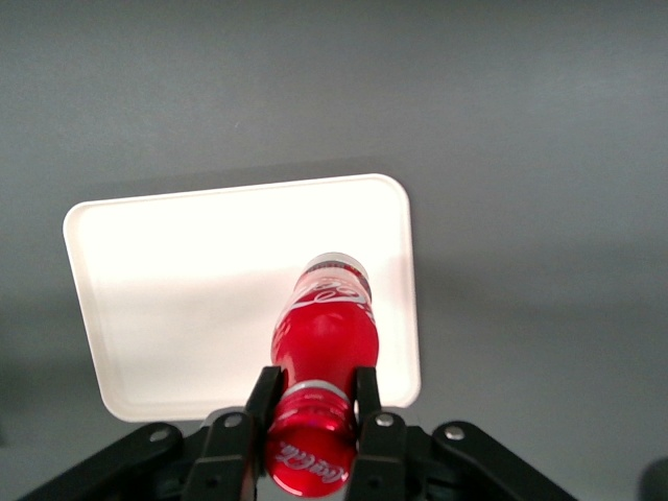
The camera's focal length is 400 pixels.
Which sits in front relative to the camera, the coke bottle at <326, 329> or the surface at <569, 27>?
coke bottle at <326, 329>
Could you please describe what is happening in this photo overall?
A black gripper is holding a shiny red Coca-Cola bottle over a white rectangular tray with rounded corners. The tray rests on a plain grey surface, and soft shadows fall across the scene.
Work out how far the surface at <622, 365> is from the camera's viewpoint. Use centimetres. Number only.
44.8
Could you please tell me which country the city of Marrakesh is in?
Marrakesh is in Morocco.
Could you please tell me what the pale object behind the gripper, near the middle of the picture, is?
It is a white rectangular tray with rounded corners.
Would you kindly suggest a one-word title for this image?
Grasp
